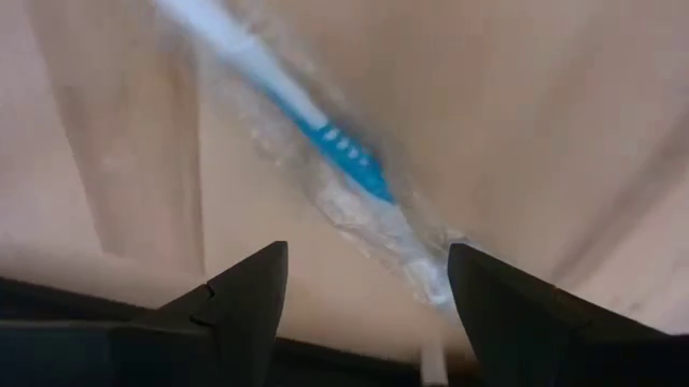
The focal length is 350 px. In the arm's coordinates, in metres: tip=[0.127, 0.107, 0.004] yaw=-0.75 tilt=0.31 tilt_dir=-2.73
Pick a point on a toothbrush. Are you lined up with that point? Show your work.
Toothbrush: at (367, 168)
Where the gripper would land: (378, 219)
Gap right in the image ≈ -0.004 m
Gap up in the image ≈ 0.022 m
Image right, in the arm's axes = (cos(yaw), sin(yaw)) = (cos(-0.75), sin(-0.75)) = (0.732, -0.682)
Image up, in the arm's axes = (-sin(yaw), cos(yaw)) = (0.682, 0.732)
Move = gap right × image right + gap up × image up = -0.004 × (0.732, -0.682) + 0.022 × (0.682, 0.732) = (0.012, 0.019) m
New position = tip + move = (0.127, 0.107) + (0.012, 0.019) = (0.139, 0.126) m
Distance to move = √(0.012² + 0.019²) = 0.022 m
Lined up (within 0.02 m)? 0.022 ≥ 0.02, so no
